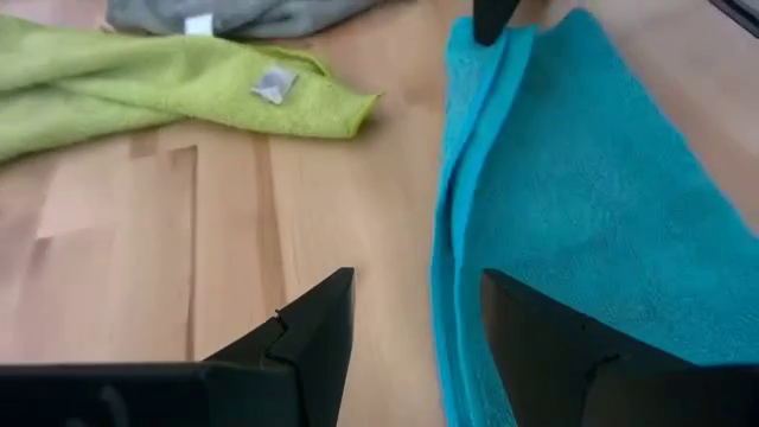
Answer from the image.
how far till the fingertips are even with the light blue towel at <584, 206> About 8.2 cm.
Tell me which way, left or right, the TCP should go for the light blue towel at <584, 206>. Right!
